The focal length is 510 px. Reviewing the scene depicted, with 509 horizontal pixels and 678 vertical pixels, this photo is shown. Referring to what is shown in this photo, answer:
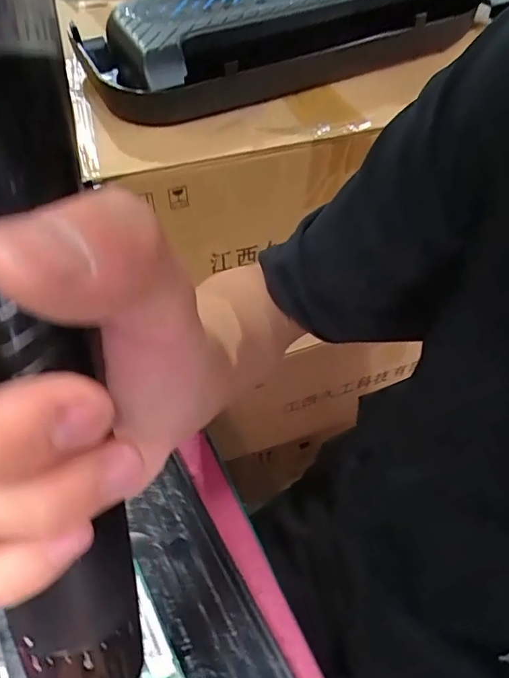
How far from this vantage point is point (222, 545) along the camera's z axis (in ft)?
0.91

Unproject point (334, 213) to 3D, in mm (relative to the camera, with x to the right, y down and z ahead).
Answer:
(50, -78, 324)

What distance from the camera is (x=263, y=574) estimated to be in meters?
0.27

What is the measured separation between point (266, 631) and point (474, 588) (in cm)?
15.0

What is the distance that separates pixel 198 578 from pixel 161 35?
20.10 inches

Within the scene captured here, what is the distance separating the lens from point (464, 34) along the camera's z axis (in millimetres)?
637

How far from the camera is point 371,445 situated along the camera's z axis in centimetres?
41.8

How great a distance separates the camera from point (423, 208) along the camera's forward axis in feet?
0.94

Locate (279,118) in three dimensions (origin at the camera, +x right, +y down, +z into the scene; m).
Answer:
(0.026, -0.239, 0.563)

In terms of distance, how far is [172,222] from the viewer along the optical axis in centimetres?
54.8

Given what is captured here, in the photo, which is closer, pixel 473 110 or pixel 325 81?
pixel 473 110

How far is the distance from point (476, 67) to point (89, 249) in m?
0.24

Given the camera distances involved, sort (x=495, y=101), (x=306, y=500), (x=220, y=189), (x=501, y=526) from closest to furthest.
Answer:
(x=495, y=101) → (x=501, y=526) → (x=306, y=500) → (x=220, y=189)

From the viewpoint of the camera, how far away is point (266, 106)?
22.29 inches

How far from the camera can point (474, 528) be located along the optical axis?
1.052 ft

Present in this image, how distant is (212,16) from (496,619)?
0.60 metres

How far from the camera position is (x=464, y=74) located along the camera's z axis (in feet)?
0.84

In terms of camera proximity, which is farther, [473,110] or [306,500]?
[306,500]

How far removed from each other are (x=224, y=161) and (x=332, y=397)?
1.476ft

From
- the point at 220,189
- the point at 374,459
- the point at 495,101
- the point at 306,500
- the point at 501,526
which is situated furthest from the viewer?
the point at 220,189

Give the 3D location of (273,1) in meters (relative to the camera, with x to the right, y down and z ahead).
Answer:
(0.020, -0.375, 0.577)

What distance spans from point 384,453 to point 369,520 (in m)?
0.06

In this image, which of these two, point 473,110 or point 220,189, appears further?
point 220,189
